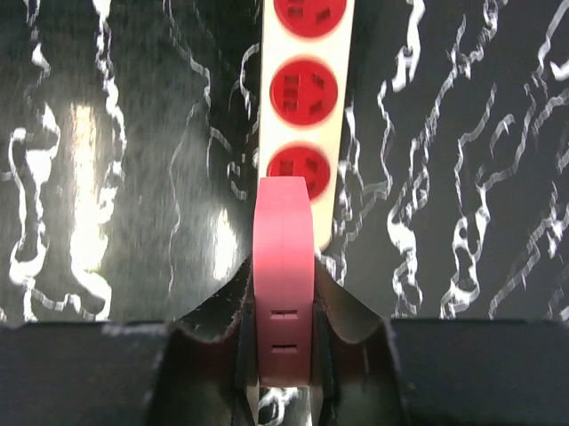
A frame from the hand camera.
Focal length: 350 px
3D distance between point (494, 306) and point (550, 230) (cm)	7.5
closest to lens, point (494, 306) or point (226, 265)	point (226, 265)
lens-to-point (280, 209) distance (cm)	10.5
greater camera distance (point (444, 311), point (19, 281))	point (444, 311)
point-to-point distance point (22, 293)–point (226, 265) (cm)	14.0
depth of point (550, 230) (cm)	27.0
